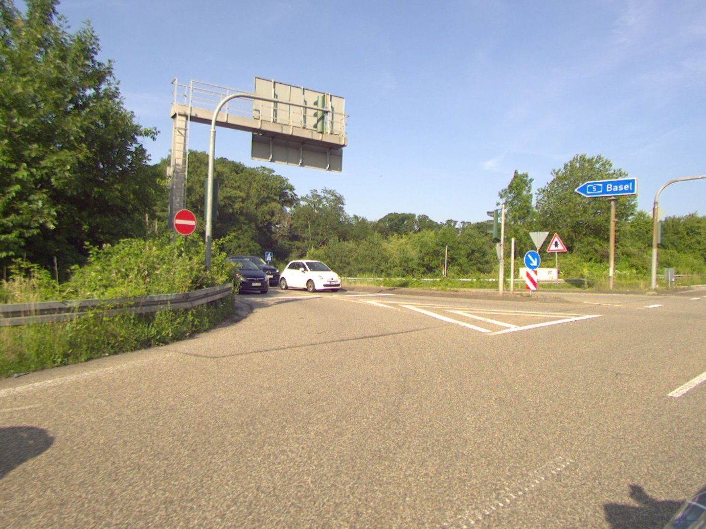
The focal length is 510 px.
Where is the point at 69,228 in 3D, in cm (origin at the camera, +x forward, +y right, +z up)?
(1258, -744, 90)

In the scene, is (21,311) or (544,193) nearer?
(21,311)

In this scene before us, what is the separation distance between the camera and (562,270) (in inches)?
1641

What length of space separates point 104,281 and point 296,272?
15.2 metres

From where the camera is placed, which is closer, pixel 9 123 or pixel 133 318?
pixel 133 318

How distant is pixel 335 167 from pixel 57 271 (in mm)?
14595

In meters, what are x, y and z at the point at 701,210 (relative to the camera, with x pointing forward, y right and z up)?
(69.95, 44.01, 6.72)

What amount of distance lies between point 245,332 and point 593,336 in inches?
268

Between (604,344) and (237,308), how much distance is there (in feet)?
30.7

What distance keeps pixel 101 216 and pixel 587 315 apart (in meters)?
13.1

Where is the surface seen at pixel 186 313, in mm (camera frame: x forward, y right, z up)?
(10063, -3405, -972)

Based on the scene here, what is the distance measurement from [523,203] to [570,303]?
2674 centimetres

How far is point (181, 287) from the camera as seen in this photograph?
10.3m

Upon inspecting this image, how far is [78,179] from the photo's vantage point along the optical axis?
1220 cm

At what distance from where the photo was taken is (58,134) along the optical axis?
1175 centimetres

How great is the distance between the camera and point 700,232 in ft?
227

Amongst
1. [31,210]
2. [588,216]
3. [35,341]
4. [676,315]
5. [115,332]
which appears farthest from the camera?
[588,216]

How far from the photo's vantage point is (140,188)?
13.9 metres

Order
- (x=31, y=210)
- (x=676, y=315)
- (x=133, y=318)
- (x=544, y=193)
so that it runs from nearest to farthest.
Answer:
(x=133, y=318) → (x=31, y=210) → (x=676, y=315) → (x=544, y=193)

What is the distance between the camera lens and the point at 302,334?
1006 cm

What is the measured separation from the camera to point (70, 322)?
721cm

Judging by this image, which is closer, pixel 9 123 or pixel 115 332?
pixel 115 332

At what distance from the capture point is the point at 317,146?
923 inches
